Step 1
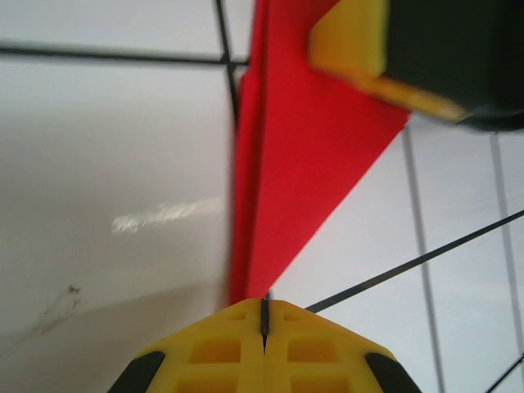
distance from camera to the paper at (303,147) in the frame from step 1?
~13.3 cm.
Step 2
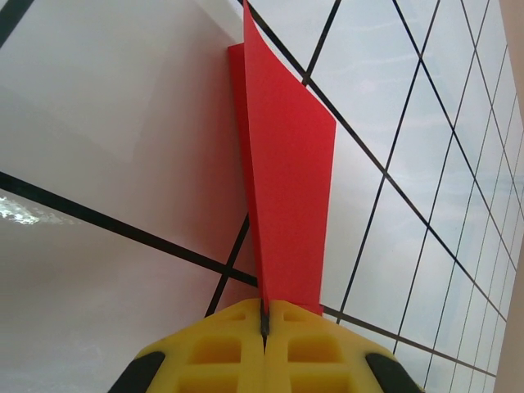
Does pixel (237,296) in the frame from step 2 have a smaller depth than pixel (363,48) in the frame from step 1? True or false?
False.
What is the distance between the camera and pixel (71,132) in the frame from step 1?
~9.1 cm.
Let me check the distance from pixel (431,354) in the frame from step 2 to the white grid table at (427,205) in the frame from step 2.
~16.4 cm.
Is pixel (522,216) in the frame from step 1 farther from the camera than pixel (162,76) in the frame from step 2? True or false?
True.
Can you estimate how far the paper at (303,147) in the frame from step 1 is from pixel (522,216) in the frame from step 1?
~21.5 cm.
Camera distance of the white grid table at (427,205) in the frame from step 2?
~28.2 cm.
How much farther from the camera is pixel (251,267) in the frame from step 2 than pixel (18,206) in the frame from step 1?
6.2 cm.
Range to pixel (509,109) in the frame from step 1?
~10.0 cm.
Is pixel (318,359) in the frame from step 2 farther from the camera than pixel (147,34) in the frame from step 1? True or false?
False.
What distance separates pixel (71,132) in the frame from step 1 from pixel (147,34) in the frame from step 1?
~4.0 cm.
